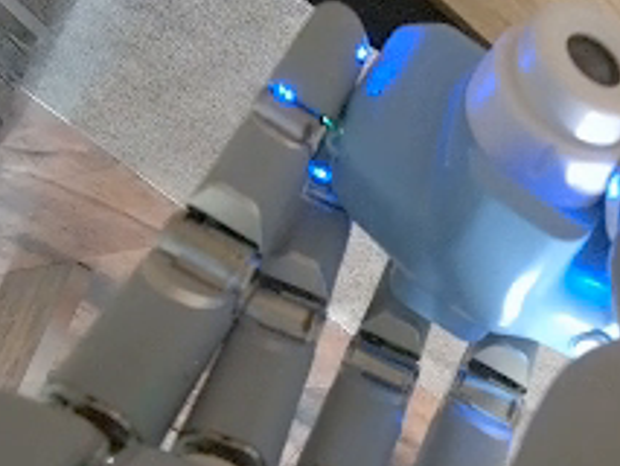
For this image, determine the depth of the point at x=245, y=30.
532 millimetres
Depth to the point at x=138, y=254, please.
548 millimetres
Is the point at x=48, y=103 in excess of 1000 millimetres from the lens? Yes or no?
no
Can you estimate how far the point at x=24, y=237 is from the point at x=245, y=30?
217 millimetres
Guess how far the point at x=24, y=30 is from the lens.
514 millimetres
